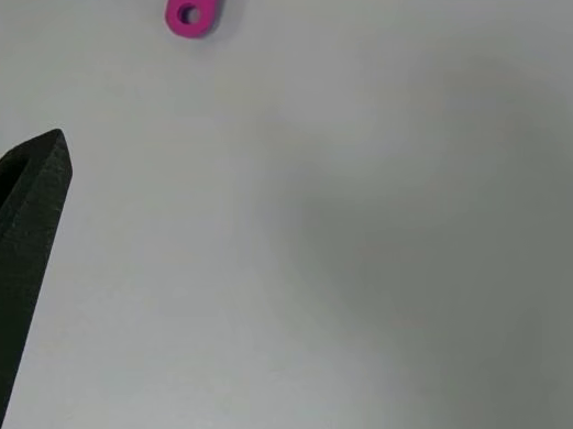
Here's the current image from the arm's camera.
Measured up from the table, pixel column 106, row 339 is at 0.000m.
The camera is 0.287m above the table.
